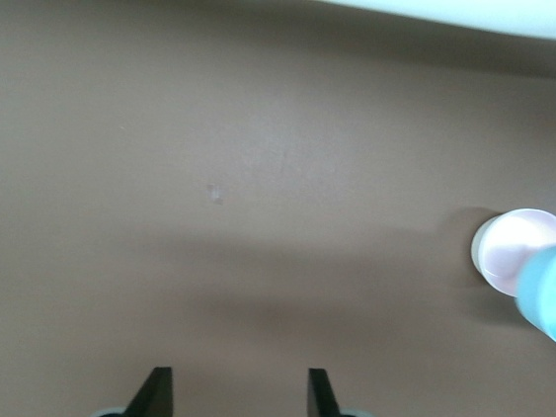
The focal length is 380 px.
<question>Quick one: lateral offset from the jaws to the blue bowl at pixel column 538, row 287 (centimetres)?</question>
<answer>My estimate is 32.2 centimetres to the right.</answer>
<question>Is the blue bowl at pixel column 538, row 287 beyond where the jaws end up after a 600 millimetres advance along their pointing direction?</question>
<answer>No</answer>
